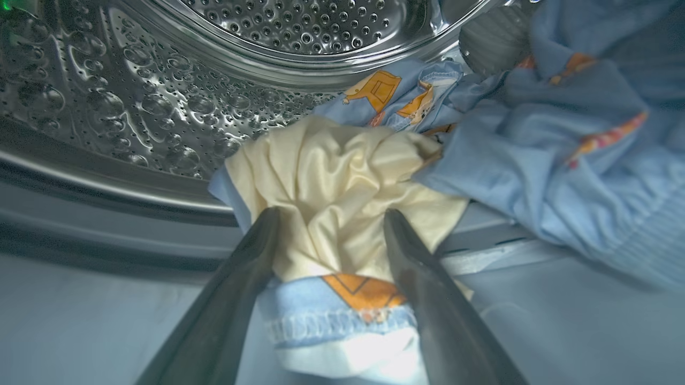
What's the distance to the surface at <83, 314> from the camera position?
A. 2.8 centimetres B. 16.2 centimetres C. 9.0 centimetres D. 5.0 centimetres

C

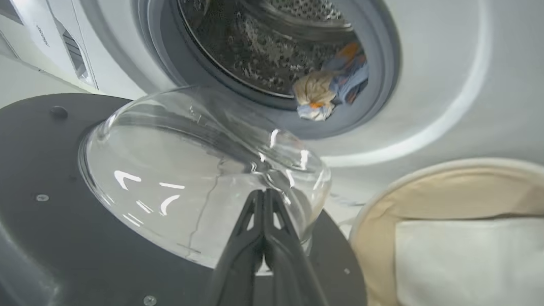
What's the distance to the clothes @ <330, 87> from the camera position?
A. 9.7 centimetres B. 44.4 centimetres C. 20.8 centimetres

B

